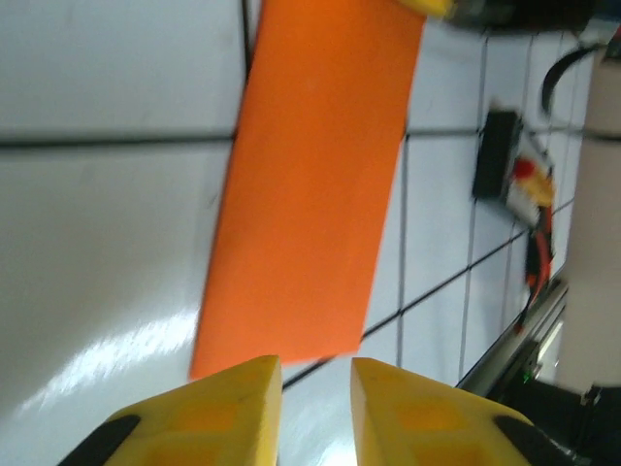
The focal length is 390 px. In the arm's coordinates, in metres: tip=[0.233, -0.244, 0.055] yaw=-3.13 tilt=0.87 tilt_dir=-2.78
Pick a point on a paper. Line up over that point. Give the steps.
Paper: at (310, 183)
Going straight down, the gripper lands at: (204, 320)
Error right in the picture ≈ 0.049 m
Error up in the picture ≈ 0.041 m
Picture right, in the arm's axes = (cos(yaw), sin(yaw)) = (cos(-3.13), sin(-3.13)) = (-1.000, -0.012)
Picture up, in the arm's axes = (-sin(yaw), cos(yaw)) = (0.012, -1.000)
Move = error right × picture right + error up × picture up = 0.049 × (-1.000, -0.012) + 0.041 × (0.012, -1.000) = (-0.049, -0.042) m
Target = tip + move = (0.233, -0.244) + (-0.049, -0.042) = (0.184, -0.286) m
Distance to move = √((-0.049)² + (-0.042)²) = 0.065 m
Lined up to begin with (within 0.02 m)? 0.065 ≥ 0.02, so no
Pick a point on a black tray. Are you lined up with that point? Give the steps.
Black tray: at (508, 169)
Going straight down, the gripper lands at: (204, 320)
Error right in the picture ≈ 0.234 m
Error up in the picture ≈ 0.044 m
Picture right, in the arm's axes = (cos(yaw), sin(yaw)) = (cos(-3.13), sin(-3.13)) = (-1.000, -0.012)
Picture up, in the arm's axes = (-sin(yaw), cos(yaw)) = (0.012, -1.000)
Move = error right × picture right + error up × picture up = 0.234 × (-1.000, -0.012) + 0.044 × (0.012, -1.000) = (-0.233, -0.047) m
Target = tip + move = (0.233, -0.244) + (-0.233, -0.047) = (0.000, -0.291) m
Distance to move = √((-0.233)² + (-0.047)²) = 0.238 m
Lined up (within 0.02 m)? 0.238 ≥ 0.02, so no
